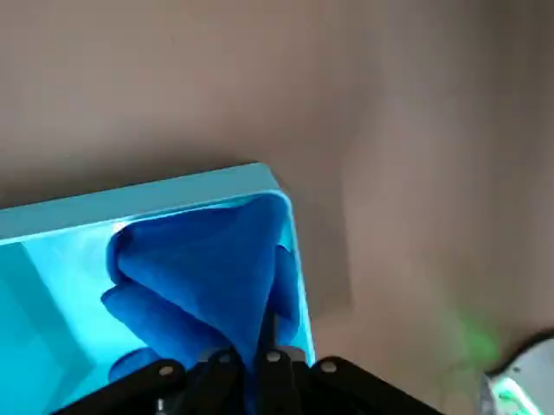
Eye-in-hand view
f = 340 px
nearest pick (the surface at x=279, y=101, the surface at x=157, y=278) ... the surface at x=157, y=278
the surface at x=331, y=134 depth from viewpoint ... 12.8 inches
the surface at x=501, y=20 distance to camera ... 11.7 inches
